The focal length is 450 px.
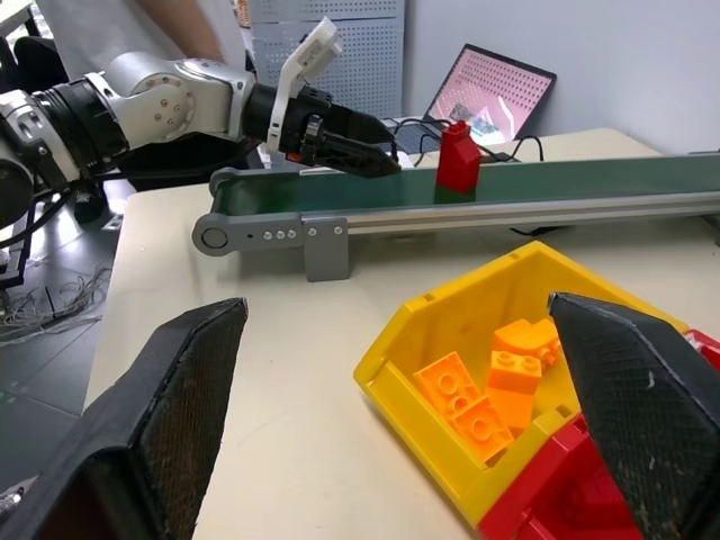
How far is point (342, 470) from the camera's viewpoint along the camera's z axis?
0.929ft

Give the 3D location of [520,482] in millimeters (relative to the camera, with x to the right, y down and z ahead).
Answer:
(81, 102, 213)

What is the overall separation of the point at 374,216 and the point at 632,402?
340 millimetres

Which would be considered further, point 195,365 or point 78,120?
point 78,120

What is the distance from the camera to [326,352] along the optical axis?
363mm

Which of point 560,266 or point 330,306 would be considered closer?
point 560,266

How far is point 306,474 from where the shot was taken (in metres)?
0.281

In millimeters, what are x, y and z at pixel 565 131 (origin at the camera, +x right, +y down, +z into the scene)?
(442, -290, 918)

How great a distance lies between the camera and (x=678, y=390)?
6.3 cm

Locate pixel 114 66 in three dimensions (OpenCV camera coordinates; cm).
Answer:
(-18.3, -15.5, 33.5)

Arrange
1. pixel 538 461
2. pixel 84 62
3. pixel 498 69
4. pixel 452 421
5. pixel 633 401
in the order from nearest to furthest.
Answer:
1. pixel 633 401
2. pixel 538 461
3. pixel 452 421
4. pixel 84 62
5. pixel 498 69

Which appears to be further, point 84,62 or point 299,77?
point 84,62

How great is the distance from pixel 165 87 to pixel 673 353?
1.190ft

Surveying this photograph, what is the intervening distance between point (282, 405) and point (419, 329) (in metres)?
0.115

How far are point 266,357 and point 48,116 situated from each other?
0.235 meters

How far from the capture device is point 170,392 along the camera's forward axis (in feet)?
0.213

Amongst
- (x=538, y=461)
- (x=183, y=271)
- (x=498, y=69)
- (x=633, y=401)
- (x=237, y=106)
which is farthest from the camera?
(x=498, y=69)

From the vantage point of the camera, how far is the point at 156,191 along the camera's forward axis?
59.9cm

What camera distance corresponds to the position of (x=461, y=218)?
1.375 feet

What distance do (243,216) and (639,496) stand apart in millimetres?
367

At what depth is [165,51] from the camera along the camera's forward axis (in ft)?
2.688

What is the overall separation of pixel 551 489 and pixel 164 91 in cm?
36.5

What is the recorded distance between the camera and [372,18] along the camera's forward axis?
4.722 feet
